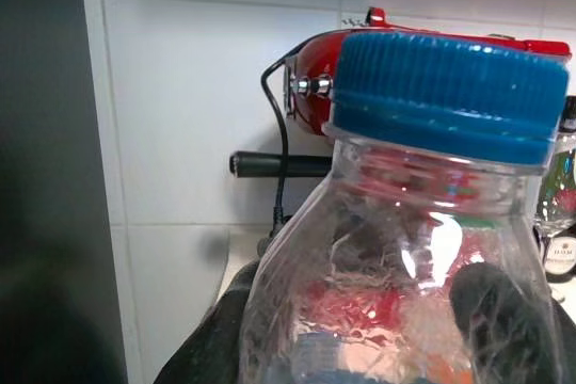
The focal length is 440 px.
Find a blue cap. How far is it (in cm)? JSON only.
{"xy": [434, 93], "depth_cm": 5.9}
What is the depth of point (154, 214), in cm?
58.5
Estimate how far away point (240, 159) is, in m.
0.454
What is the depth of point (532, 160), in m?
0.063
